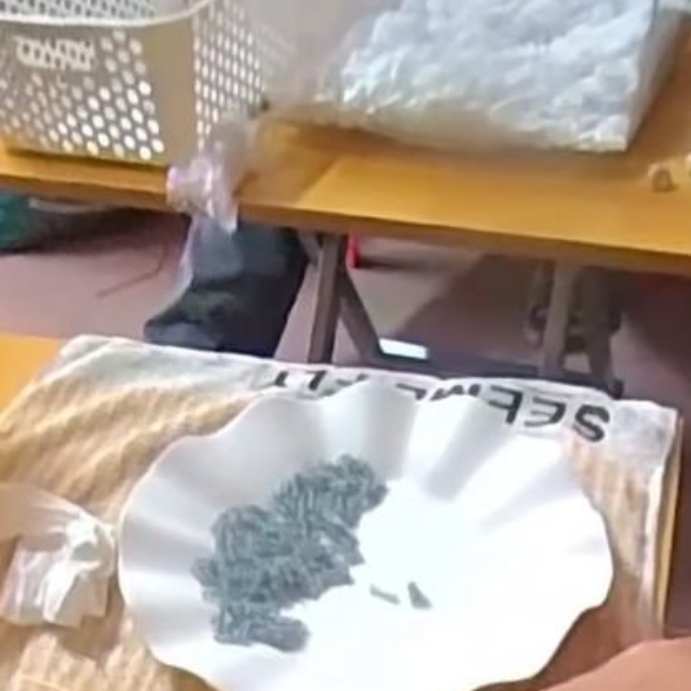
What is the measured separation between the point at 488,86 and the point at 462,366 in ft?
2.17

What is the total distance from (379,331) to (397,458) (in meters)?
0.89

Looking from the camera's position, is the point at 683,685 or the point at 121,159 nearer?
the point at 683,685

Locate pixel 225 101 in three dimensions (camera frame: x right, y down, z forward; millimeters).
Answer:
(-87, -176, 834)

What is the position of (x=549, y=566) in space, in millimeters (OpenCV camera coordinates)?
(77, 84, 446)

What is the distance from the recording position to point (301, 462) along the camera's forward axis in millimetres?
509

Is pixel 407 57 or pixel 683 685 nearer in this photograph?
pixel 683 685

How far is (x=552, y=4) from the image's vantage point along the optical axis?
3.011 ft

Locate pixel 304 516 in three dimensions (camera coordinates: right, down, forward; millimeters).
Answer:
(-17, 71, 478)

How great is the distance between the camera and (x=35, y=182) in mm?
847

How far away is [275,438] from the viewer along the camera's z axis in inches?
20.10

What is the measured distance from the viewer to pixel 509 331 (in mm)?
1375

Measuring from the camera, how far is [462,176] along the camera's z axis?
2.568ft

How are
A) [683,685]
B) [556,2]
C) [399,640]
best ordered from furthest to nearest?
[556,2], [399,640], [683,685]

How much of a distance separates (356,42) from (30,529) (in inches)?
18.98

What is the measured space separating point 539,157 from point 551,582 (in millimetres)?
422

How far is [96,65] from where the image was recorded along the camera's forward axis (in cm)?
77.4

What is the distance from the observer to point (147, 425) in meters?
0.55

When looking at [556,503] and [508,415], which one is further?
[508,415]

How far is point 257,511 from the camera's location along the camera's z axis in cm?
48.8

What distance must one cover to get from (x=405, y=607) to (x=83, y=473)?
17.0 centimetres

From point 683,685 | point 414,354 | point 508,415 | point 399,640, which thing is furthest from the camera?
point 414,354

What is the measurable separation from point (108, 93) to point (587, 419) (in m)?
0.43
